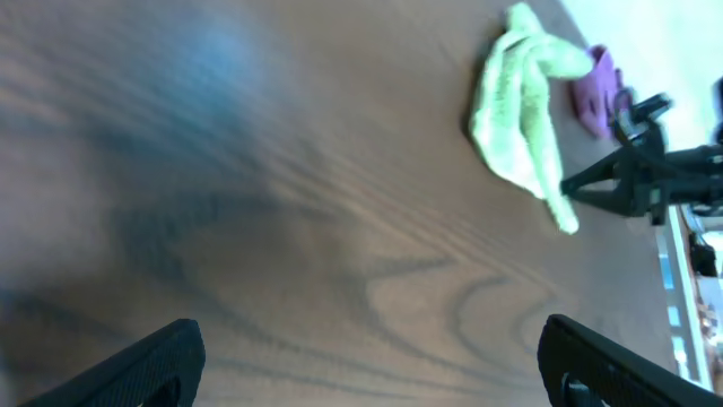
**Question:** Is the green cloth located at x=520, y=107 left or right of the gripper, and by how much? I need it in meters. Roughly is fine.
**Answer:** About 0.16 m right.

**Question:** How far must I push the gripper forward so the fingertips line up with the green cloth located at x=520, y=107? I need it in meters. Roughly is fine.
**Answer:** Close to 0.32 m.

